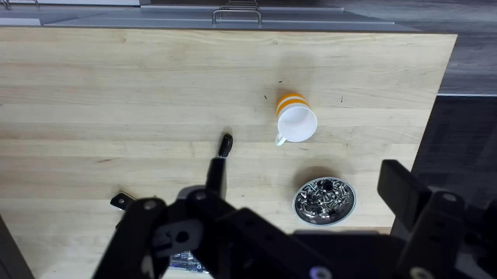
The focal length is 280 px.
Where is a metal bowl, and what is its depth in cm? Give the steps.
Pixel: (341, 214)
Endpoints: (292, 201), (355, 201)
Size in pixels = 355 - 292 = 63 px
Real size ≈ 14.7 cm
Depth = focal length × real size / size in pixels = 280 × 14.7 / 63 = 65.3 cm
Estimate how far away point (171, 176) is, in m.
0.682
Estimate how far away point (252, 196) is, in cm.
71.0
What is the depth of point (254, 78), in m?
0.567
